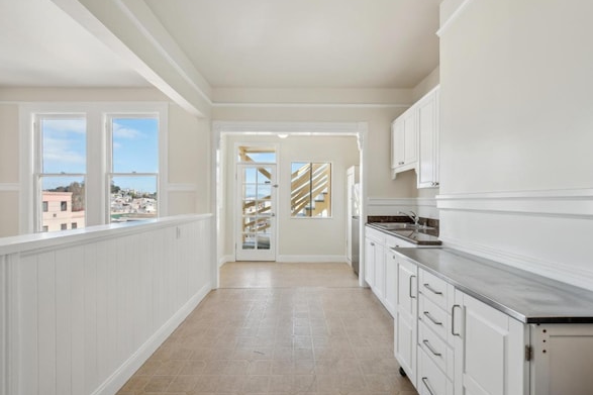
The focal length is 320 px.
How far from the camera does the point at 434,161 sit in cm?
323

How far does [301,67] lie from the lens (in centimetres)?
393

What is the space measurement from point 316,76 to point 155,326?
338cm

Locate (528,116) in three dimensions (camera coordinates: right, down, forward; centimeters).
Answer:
(120, -42, 167)

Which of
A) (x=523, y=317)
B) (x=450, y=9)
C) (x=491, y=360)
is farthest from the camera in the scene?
(x=450, y=9)

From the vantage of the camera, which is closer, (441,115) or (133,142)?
(441,115)

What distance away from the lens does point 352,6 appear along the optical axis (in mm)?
2721

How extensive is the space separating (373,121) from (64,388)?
14.4ft

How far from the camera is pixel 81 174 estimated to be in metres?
4.69

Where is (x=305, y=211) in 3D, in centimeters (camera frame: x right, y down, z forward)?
(19, 29, 660)

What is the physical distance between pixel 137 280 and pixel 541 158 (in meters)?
2.69

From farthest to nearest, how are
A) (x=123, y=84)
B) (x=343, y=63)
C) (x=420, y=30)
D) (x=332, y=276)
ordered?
1. (x=332, y=276)
2. (x=123, y=84)
3. (x=343, y=63)
4. (x=420, y=30)

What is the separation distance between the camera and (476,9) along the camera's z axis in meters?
2.17

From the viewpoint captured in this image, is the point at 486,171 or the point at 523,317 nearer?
the point at 523,317

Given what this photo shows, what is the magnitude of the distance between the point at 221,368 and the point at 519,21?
2.94m

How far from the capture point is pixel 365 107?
4711mm

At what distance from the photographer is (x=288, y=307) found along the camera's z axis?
12.5 ft

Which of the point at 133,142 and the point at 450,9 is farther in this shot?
the point at 133,142

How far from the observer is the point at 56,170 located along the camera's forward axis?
15.5ft

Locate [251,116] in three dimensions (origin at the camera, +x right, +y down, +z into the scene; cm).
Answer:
(-65, -116, 467)

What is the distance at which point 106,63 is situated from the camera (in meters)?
3.80

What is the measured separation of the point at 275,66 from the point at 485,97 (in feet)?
8.36

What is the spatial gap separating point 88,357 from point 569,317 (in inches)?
90.2
